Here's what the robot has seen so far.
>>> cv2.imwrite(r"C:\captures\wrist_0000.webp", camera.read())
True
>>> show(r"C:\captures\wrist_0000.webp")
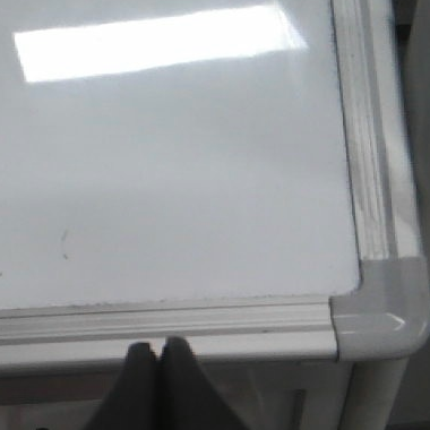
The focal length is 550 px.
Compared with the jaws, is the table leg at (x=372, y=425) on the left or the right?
Right
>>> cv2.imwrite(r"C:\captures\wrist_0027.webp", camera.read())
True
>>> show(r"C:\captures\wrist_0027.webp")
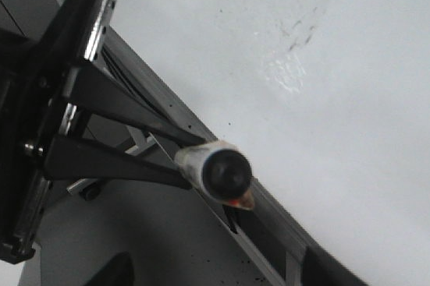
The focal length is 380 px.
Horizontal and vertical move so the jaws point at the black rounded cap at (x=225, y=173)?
0.002 meters right and 0.027 meters up
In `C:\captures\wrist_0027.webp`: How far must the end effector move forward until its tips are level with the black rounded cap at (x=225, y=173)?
0.018 meters
